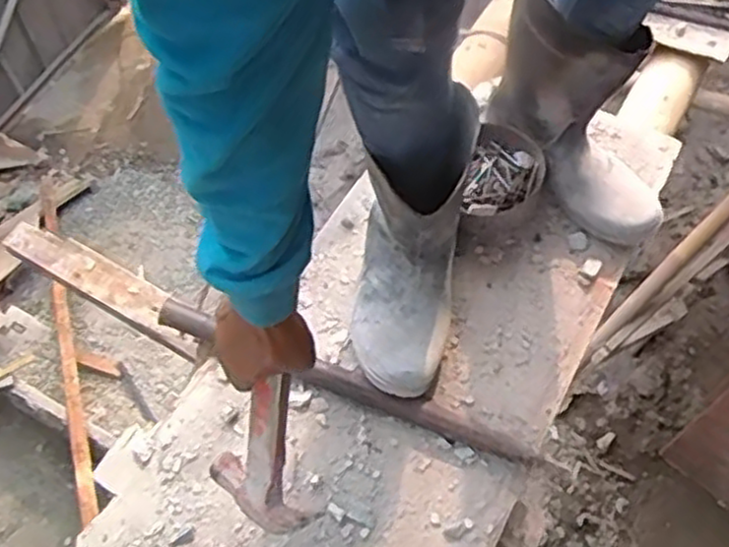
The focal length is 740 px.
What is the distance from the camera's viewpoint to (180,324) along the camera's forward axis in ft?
2.737

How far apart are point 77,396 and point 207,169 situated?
2.579m

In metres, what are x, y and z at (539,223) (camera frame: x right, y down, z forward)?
(0.220, -0.062, 0.926)

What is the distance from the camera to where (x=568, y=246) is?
3.022ft

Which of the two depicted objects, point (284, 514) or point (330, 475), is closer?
point (284, 514)

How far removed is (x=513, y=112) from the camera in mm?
914

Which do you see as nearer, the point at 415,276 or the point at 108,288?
the point at 415,276

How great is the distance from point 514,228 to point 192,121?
62.2cm

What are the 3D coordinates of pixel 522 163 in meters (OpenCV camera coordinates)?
(0.198, -0.137, 0.922)

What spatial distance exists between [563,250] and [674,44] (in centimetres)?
38.8

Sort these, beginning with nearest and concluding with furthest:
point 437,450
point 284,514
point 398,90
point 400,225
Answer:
point 398,90 < point 284,514 < point 400,225 < point 437,450

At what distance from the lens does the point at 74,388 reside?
2696 millimetres

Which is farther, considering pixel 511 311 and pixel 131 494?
pixel 511 311

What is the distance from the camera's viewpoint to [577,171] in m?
0.913

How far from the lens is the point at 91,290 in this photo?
0.967 meters

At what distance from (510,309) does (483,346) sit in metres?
0.059

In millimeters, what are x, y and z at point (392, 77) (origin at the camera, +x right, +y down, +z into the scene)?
(20, -142, 531)

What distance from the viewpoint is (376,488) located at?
784 mm

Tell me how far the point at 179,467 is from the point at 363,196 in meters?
0.389

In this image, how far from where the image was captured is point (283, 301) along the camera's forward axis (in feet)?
1.641

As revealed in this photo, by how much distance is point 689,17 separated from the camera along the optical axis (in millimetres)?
1058

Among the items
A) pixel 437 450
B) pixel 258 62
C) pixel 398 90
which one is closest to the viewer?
pixel 258 62

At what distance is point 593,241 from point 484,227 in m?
0.137
